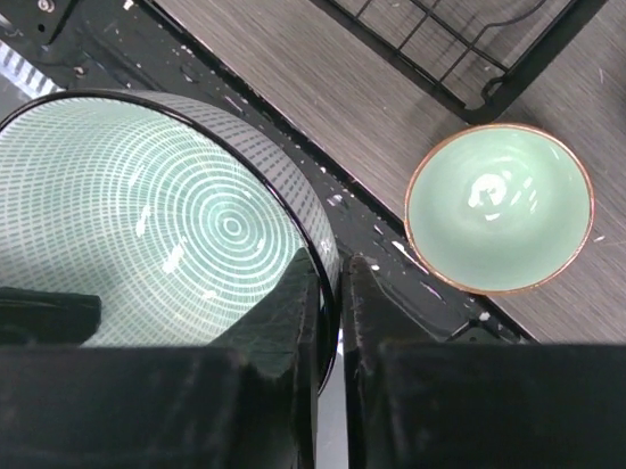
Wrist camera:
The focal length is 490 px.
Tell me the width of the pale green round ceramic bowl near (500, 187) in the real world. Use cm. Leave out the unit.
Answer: 11.8
